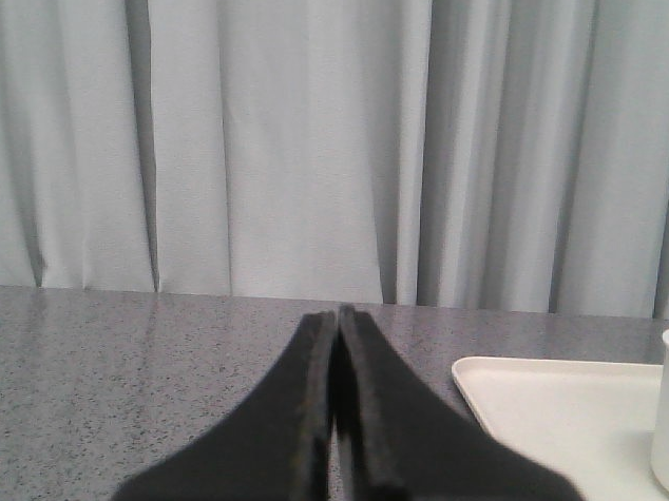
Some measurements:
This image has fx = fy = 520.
Compute the depth of point [237, 88] in camera coordinates.
=> 61.7 centimetres
Compute the depth of point [458, 420] in camera coordinates.
=> 7.4 centimetres
Compute the depth of point [213, 311] in camera coordinates.
=> 57.7 centimetres
Compute the depth of point [369, 329] in camera coordinates.
=> 11.0 centimetres
Compute the depth of point [198, 50] in camera coordinates.
=> 56.9 centimetres
Compute the depth of point [519, 264] in camera coordinates.
=> 66.8 centimetres
